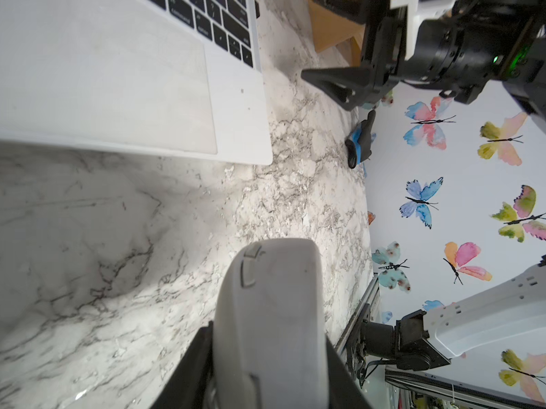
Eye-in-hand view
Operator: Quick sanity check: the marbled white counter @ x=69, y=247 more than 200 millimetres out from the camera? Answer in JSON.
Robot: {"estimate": false}
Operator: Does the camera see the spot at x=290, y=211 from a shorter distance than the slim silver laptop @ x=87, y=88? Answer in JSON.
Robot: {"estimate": false}
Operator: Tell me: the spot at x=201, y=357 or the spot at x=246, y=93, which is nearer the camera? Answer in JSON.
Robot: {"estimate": "spot at x=201, y=357"}
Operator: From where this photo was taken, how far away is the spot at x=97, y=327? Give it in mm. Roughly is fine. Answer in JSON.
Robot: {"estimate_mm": 112}
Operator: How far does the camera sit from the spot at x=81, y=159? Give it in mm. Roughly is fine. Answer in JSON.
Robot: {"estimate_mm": 112}
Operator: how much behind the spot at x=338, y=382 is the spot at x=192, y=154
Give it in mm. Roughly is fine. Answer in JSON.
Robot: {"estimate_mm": 99}
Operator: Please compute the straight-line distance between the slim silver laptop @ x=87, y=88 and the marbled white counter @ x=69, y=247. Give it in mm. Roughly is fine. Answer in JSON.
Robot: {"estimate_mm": 76}
